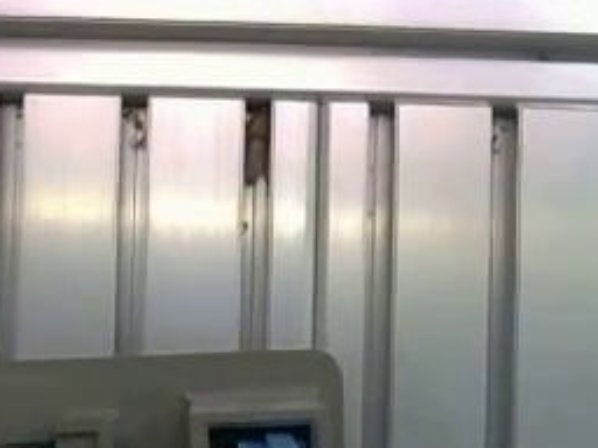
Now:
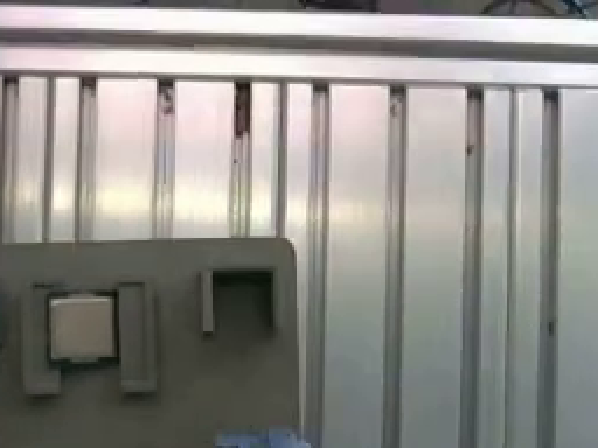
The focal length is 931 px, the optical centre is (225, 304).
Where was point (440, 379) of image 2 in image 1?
out of view
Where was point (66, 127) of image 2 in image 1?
out of view
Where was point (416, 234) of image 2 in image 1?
[533, 341]
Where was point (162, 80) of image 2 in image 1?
[129, 97]
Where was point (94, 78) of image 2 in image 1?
[20, 93]
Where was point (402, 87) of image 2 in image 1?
[506, 107]
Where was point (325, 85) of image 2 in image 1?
[387, 105]
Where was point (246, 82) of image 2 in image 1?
[263, 101]
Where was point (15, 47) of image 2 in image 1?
out of view
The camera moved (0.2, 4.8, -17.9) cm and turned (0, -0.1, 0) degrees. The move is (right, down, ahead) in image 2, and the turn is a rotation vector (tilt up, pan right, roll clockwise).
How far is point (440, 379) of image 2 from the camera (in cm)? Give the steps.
Match in image 1: out of view, so can't triangulate
Depth by eye: about 47.8 cm
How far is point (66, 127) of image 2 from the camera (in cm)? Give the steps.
Match in image 1: out of view, so can't triangulate
Depth by eye: about 47.9 cm
